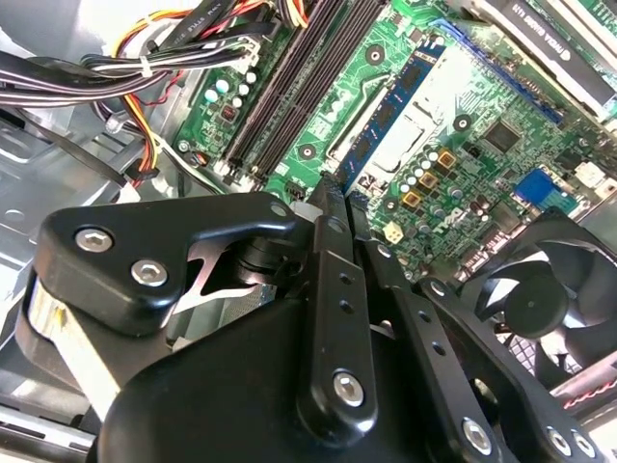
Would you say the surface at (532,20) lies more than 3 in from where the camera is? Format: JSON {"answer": true}
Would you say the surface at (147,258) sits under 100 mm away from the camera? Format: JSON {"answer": true}
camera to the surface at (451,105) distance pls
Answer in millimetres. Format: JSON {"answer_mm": 247}
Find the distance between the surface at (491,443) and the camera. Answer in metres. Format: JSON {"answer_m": 0.065}
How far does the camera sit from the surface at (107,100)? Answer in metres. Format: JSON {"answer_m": 0.228}
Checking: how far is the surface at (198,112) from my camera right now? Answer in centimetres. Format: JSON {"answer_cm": 25.1}
